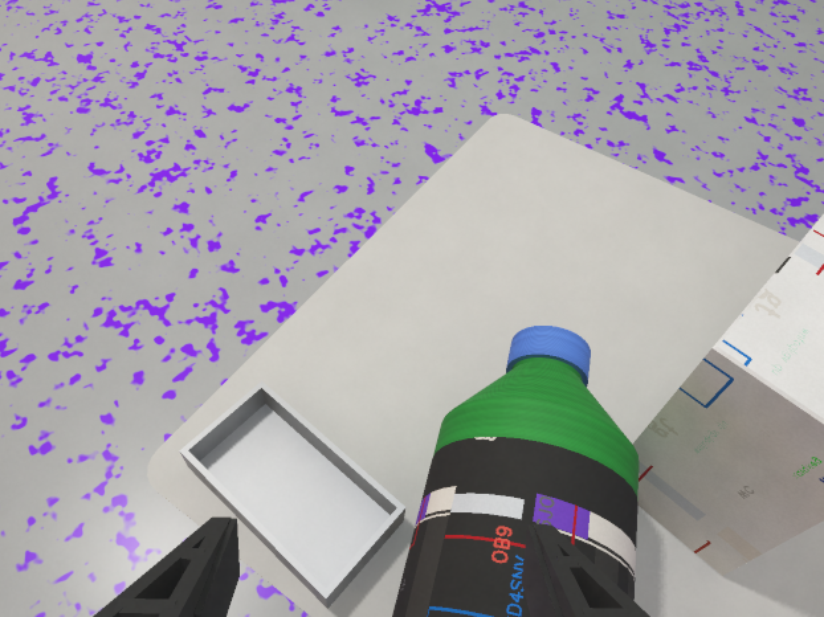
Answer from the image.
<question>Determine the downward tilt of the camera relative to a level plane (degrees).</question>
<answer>54°</answer>
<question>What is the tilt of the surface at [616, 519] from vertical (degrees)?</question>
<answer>51°</answer>
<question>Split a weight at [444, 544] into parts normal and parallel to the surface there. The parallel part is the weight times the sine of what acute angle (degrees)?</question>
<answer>47°</answer>
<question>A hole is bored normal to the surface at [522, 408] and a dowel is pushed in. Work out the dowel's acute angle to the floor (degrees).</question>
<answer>71°</answer>
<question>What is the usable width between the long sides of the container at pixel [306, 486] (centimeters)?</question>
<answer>4 cm</answer>
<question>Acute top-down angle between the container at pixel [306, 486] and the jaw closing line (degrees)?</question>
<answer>40°</answer>
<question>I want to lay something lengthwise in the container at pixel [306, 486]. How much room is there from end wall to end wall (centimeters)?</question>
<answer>7 cm</answer>
